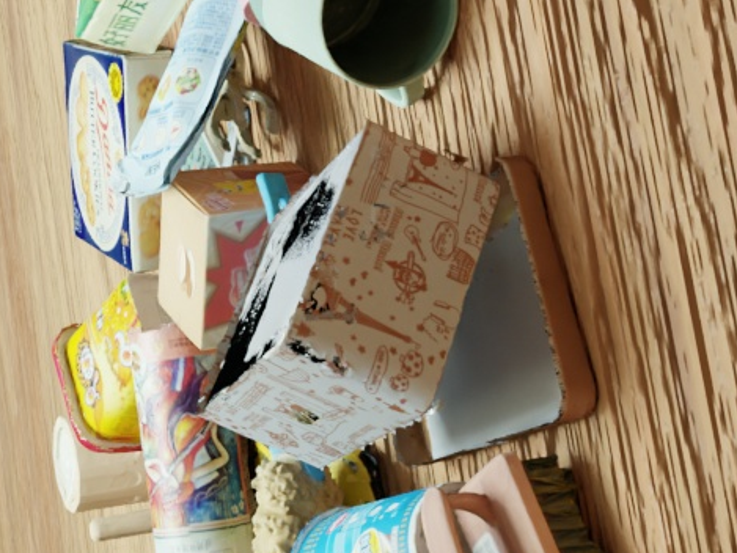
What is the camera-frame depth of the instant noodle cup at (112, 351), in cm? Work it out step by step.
Edge pixels: (138, 272), (94, 451)
Actual span across the view ≈ 14.3 cm
Apparent span = √((138 - 94)² + (451 - 272)²) = 184 px
Focal length ≈ 1440 px
Distance from the camera = focal length × actual span / apparent span = 1440 × 14.3 / 184 = 111.9 cm
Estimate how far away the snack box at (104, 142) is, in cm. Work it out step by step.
Edge pixels: (126, 52), (112, 261)
Actual span across the view ≈ 18.0 cm
Apparent span = √((126 - 112)² + (261 - 52)²) = 209 px
Distance from the camera = focal length × actual span / apparent span = 1440 × 18.0 / 209 = 124.0 cm
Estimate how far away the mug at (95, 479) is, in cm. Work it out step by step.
Edge pixels: (56, 419), (148, 533)
Actual span across the view ≈ 11.9 cm
Apparent span = √((148 - 56)² + (533 - 419)²) = 146 px
Distance from the camera = focal length × actual span / apparent span = 1440 × 11.9 / 146 = 117.4 cm
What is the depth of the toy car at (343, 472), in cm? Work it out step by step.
Edge pixels: (255, 468), (380, 477)
Actual span across the view ≈ 8.0 cm
Apparent span = √((380 - 255)² + (477 - 468)²) = 125 px
Distance from the camera = focal length × actual span / apparent span = 1440 × 8.0 / 125 = 92.2 cm
